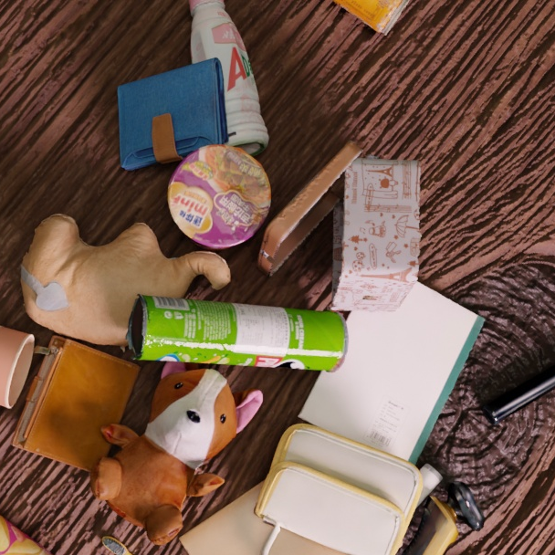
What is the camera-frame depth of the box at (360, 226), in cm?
90.2
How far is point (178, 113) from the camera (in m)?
0.92
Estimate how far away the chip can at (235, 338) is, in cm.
90.8
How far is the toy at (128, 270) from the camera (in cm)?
92.4
